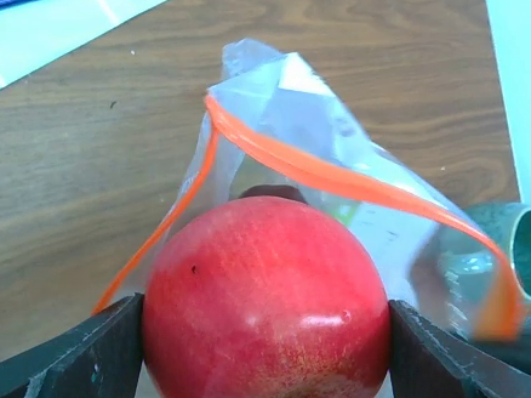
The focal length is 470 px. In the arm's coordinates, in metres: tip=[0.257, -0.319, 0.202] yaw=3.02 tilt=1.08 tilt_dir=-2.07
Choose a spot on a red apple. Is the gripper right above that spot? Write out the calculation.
Red apple: at (268, 331)
Going straight down, the gripper lands at: (265, 311)
Offset right in the picture ≈ -0.021 m
Offset up in the picture ≈ -0.003 m
Picture right, in the arm's axes = (cos(yaw), sin(yaw)) = (cos(3.02), sin(3.02)) = (-0.993, 0.121)
Picture up, in the arm's axes = (-sin(yaw), cos(yaw)) = (-0.121, -0.993)
Move = offset right × picture right + offset up × picture up = -0.021 × (-0.993, 0.121) + (-0.003) × (-0.121, -0.993) = (0.021, 0.000) m
New position = tip + move = (0.257, -0.319) + (0.021, 0.000) = (0.278, -0.319) m
Distance to move = √(0.021² + 0.000²) = 0.021 m
Lined up (within 0.02 m)? 0.021 ≥ 0.02, so no
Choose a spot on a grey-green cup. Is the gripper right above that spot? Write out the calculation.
Grey-green cup: at (530, 226)
Going straight down, the gripper lands at: (265, 311)
Offset right in the picture ≈ 0.393 m
Offset up in the picture ≈ 0.073 m
Picture right, in the arm's axes = (cos(yaw), sin(yaw)) = (cos(3.02), sin(3.02)) = (-0.993, 0.121)
Picture up, in the arm's axes = (-sin(yaw), cos(yaw)) = (-0.121, -0.993)
Move = offset right × picture right + offset up × picture up = 0.393 × (-0.993, 0.121) + 0.073 × (-0.121, -0.993) = (-0.399, -0.025) m
New position = tip + move = (0.257, -0.319) + (-0.399, -0.025) = (-0.142, -0.344) m
Distance to move = √((-0.399)² + (-0.025)²) = 0.400 m
Lined up (within 0.02 m)? 0.400 ≥ 0.02, so no
